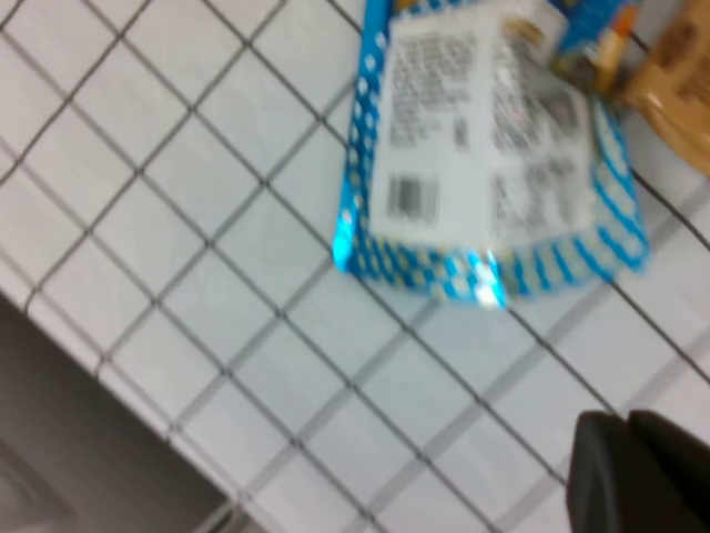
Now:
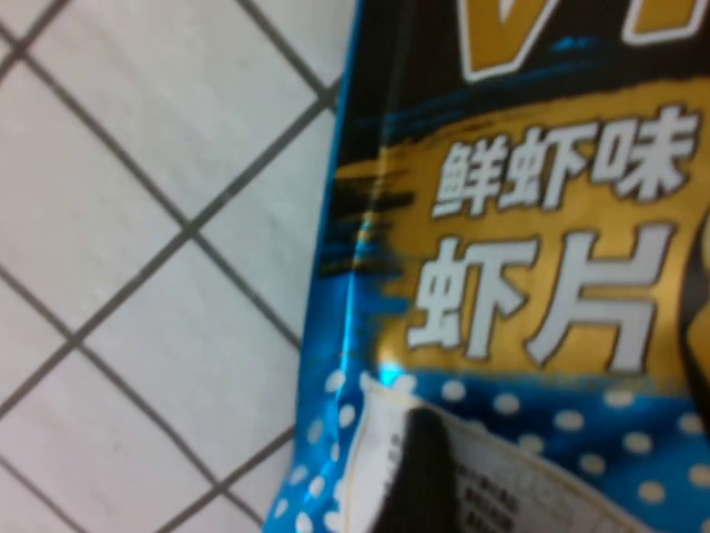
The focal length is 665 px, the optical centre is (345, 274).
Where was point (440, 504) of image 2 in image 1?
on the gripper
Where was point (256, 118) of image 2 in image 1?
out of view
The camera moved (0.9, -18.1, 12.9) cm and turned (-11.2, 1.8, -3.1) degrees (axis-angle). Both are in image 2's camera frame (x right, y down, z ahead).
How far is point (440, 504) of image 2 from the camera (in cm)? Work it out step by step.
Same point in image 1: it moves with the camera, so can't triangulate
Depth by eye ~ 8.5 cm
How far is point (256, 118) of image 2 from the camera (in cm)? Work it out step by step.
Same point in image 1: out of view, so can't triangulate
Depth by eye ~ 16.5 cm
